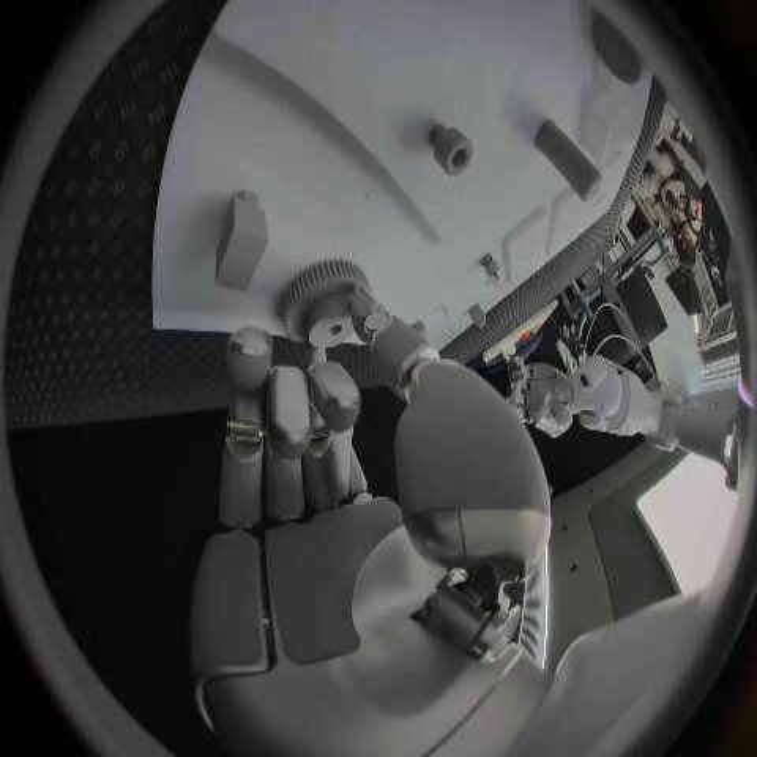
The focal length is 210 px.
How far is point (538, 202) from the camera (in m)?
0.13
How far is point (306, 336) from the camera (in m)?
0.14
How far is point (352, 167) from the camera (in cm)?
7.4
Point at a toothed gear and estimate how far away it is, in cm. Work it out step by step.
Position in the image: (316, 283)
Edges: (284, 321), (356, 265)
Size in pixels = √((356 - 284)² + (321 - 265)²) = 91 px
Physical size ≈ 5.2 cm
Distance = focal length · physical size / size in pixels = 210 · 5.2 / 91 = 12.0 cm
